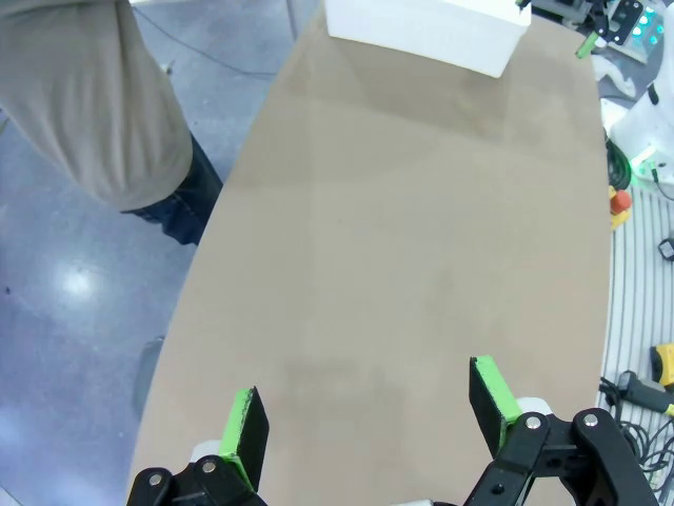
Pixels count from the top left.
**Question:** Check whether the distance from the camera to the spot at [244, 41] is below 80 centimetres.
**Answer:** No

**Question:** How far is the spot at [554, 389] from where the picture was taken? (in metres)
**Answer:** 0.444 metres

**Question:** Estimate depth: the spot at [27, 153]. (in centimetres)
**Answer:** 164.1 centimetres

